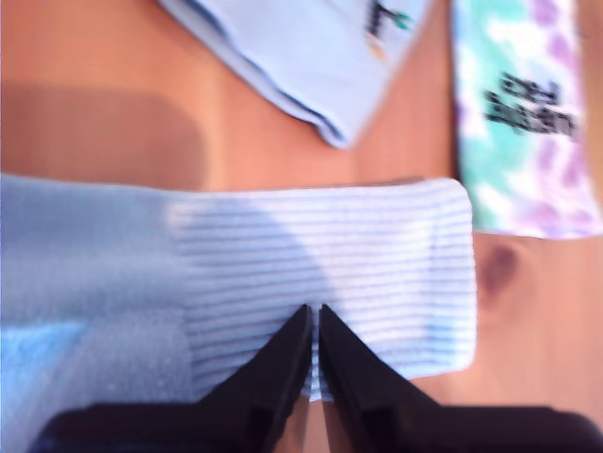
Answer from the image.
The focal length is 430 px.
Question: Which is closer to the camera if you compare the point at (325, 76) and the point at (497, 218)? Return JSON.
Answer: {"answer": "point at (325, 76)"}

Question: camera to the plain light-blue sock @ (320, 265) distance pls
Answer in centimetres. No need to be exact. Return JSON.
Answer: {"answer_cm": 13}

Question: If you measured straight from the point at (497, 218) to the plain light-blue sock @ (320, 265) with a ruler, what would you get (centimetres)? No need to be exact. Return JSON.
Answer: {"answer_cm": 7}

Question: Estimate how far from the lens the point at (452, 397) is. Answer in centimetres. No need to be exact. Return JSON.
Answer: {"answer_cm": 16}

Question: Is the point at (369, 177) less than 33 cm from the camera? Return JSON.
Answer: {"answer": true}

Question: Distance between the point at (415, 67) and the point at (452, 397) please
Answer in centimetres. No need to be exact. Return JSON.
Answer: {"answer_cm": 12}

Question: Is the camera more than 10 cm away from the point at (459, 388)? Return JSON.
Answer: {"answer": true}

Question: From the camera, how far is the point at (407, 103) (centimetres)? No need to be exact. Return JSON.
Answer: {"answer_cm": 16}

